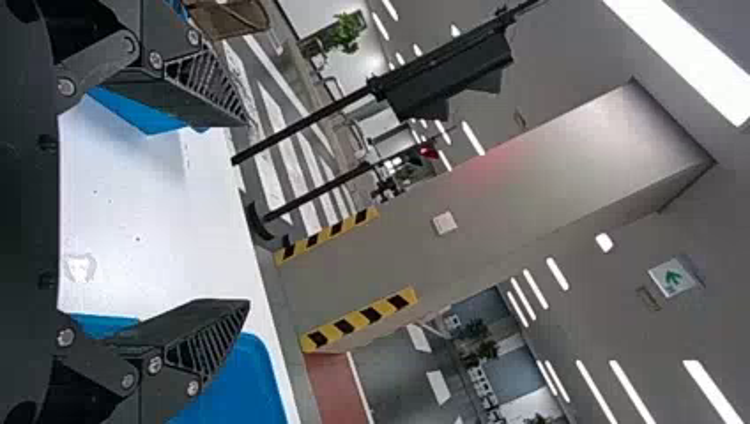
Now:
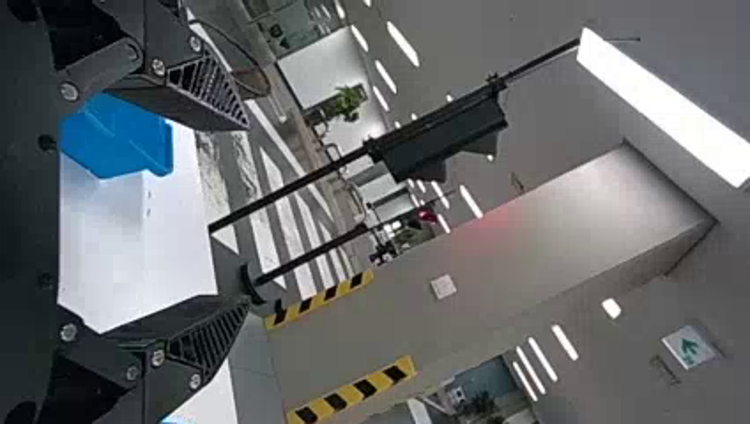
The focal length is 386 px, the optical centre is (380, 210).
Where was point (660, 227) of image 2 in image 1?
[659, 165]
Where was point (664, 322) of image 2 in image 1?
[653, 255]
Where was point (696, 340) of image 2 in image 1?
[679, 271]
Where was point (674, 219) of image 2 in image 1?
[674, 159]
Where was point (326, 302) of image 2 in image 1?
[332, 237]
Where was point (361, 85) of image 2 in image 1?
[360, 12]
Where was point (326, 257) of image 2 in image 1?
[329, 194]
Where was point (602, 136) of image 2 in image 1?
[610, 72]
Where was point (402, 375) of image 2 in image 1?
[404, 303]
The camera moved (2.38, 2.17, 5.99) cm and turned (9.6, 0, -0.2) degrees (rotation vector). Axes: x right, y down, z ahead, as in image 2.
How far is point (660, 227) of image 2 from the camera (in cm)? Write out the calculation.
Same point in image 1: (659, 165)
Lens distortion: small
Corrected for the turn = (659, 165) rotated by (-9.6, 0, 0.2) degrees = (658, 231)
Shift in y = 231 - 227 = 4 px, too small to triangulate
Estimated depth ≈ 217.6 cm
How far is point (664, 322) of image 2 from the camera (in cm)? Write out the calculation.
Same point in image 1: (653, 255)
Lens distortion: small
Corrected for the turn = (653, 255) rotated by (-9.6, 0, 0.2) degrees = (662, 324)
Shift in x = 662 - 664 = -2 px, too small to triangulate
Estimated depth ≈ 306.4 cm
